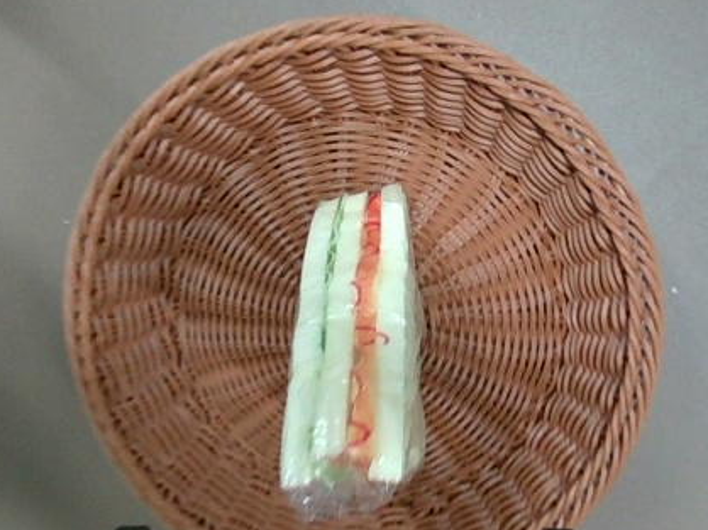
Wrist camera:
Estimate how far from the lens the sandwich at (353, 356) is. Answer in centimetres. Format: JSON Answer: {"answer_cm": 27.2}
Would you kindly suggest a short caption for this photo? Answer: Wrapped sandwich in a woven basket
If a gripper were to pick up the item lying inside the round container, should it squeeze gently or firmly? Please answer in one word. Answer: Gently
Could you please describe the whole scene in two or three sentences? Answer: A round, brown woven basket sits on a plain grey surface, seen from above. Inside it lies a sandwich in clear plastic wrap, with white bread and layers of green and red-orange filling showing.
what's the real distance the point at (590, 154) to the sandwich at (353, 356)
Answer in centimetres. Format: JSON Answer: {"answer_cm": 13.7}
